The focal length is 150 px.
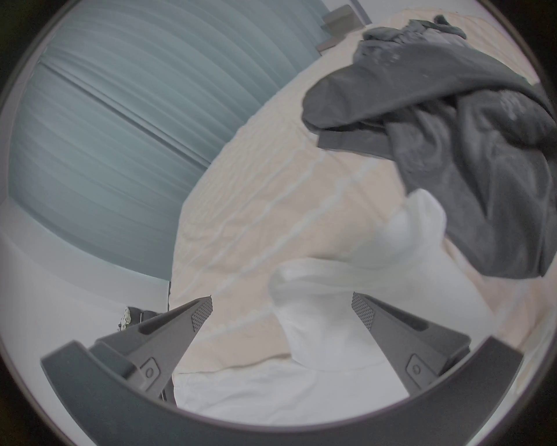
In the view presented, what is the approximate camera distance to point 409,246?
0.360 feet

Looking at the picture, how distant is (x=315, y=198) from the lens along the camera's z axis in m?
0.21

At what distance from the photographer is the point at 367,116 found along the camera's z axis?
15.1cm

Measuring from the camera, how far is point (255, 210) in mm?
291

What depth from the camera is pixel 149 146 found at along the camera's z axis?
81.2 cm

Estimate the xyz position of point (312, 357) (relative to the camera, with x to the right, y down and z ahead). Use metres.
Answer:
(0.033, 0.131, 0.114)

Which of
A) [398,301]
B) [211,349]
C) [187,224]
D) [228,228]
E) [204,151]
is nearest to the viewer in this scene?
[398,301]

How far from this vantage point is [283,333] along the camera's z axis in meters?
0.15

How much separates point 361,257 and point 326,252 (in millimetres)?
39

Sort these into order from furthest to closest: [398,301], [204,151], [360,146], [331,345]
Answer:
[204,151] → [360,146] → [331,345] → [398,301]

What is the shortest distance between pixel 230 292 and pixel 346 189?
9.67 inches

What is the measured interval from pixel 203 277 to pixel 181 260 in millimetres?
268

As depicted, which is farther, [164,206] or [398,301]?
[164,206]

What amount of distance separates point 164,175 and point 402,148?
4.608ft

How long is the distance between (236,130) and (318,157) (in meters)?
1.04

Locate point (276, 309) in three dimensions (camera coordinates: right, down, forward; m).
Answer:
(-0.002, 0.104, 0.168)

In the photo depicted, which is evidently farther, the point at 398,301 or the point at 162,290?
the point at 162,290

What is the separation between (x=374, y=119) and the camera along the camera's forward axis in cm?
15.0

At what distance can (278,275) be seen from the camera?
17.8 centimetres

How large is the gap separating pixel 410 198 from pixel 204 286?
0.39 metres

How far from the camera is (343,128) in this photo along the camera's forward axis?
20.5cm

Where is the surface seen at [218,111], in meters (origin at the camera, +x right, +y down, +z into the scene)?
(-0.424, -0.792, 0.864)

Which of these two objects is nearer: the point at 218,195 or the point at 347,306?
the point at 347,306
